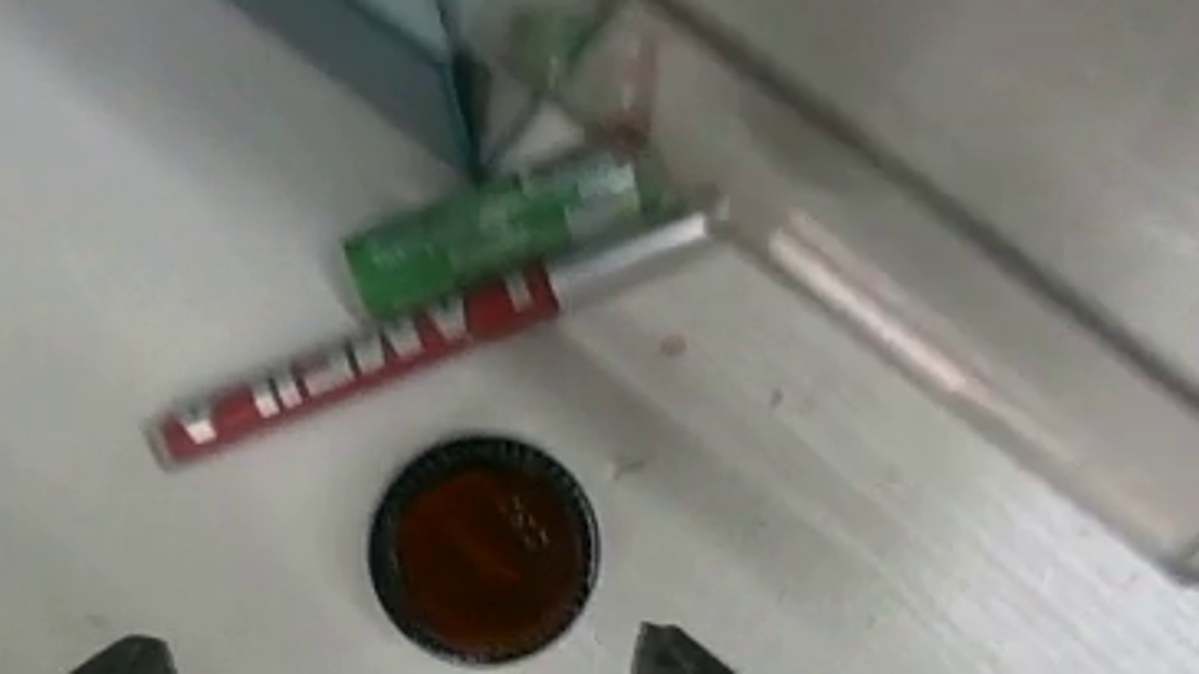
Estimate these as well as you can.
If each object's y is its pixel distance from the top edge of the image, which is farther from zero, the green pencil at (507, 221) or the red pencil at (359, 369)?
the red pencil
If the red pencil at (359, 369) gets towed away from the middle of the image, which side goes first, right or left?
left
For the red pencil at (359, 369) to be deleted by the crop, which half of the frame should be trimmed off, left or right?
left
